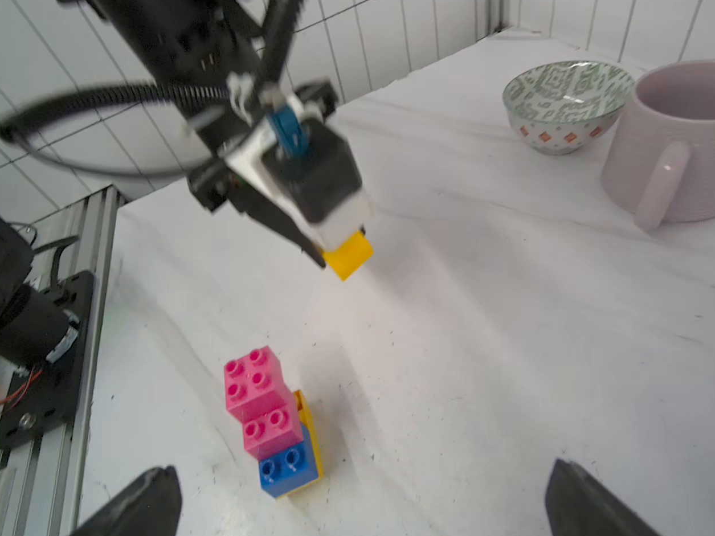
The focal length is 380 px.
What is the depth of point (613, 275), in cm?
31.3
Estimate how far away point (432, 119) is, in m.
0.530
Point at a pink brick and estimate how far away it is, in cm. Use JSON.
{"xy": [256, 390], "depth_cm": 23.5}
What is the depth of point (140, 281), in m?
0.455
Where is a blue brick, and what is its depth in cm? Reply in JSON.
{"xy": [286, 471], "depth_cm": 23.9}
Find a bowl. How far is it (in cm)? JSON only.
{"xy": [567, 98], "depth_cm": 42.9}
